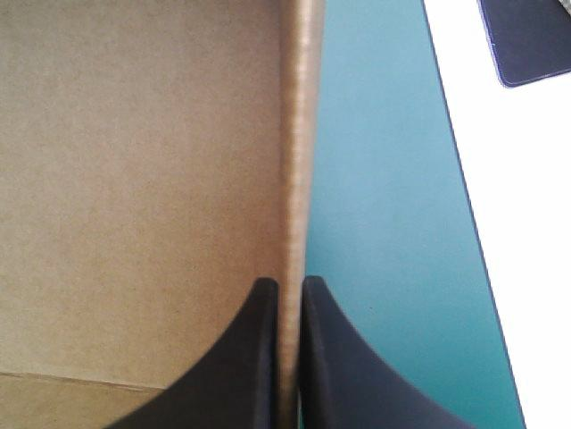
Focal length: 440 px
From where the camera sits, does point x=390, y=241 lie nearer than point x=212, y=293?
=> No.
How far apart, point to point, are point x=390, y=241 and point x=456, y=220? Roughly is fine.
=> 2 inches.
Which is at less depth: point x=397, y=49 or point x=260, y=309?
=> Point x=260, y=309.
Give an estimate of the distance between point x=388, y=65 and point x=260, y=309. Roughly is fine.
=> 9 inches.
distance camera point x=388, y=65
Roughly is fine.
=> 11 inches.
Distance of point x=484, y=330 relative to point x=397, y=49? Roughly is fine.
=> 7 inches.
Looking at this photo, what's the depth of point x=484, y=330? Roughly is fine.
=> 11 inches.
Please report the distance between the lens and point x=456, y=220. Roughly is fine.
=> 11 inches.
